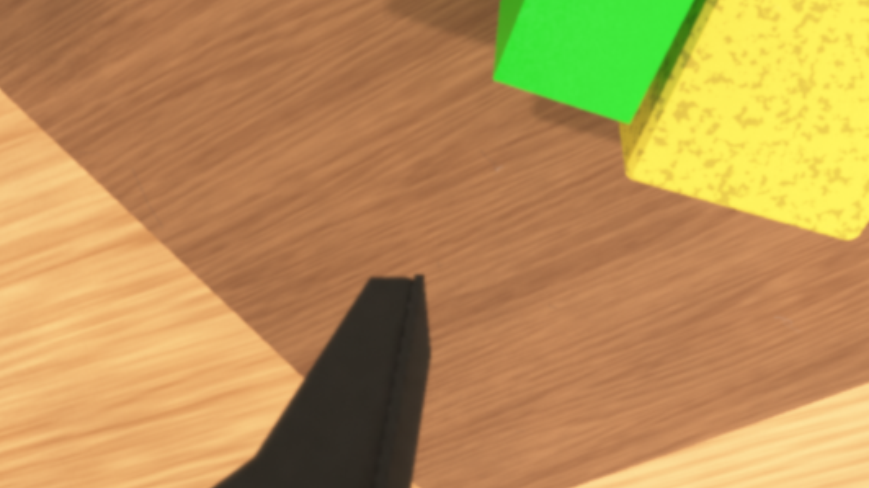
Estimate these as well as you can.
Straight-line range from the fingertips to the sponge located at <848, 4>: 13.2 cm.
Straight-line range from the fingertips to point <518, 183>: 19.0 cm.
